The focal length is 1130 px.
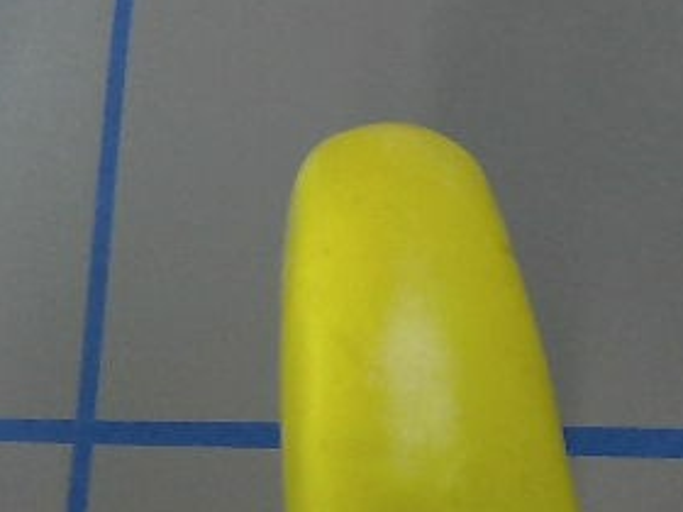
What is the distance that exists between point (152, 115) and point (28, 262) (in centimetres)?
8.7

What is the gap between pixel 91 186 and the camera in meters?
0.51

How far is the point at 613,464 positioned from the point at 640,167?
0.345ft

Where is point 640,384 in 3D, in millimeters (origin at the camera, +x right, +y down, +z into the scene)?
(101, 43, 379)

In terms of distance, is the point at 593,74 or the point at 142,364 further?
the point at 142,364

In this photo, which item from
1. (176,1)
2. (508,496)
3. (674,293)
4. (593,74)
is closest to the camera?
(508,496)

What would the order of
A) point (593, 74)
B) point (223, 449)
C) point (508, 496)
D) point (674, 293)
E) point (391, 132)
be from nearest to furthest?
point (508, 496) < point (391, 132) < point (674, 293) < point (593, 74) < point (223, 449)

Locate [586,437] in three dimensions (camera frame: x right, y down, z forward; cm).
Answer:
(8.4, 6.2, 38.3)

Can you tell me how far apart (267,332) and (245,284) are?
2.4cm

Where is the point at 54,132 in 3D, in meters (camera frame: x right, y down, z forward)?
(-0.132, -0.057, 0.523)

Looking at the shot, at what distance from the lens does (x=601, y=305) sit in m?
0.39

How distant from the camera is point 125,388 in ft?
1.55

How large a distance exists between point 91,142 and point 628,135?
242 mm

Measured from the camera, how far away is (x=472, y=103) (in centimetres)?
43.3

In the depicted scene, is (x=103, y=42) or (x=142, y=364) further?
(x=103, y=42)

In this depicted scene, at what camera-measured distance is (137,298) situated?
0.48 metres

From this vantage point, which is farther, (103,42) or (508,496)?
(103,42)

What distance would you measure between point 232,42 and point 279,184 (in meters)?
0.07

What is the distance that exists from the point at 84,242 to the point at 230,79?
0.319 feet

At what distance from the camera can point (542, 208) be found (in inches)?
16.11

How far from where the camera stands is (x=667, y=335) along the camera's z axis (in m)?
0.38

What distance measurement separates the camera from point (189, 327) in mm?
465

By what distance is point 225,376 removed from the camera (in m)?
0.45
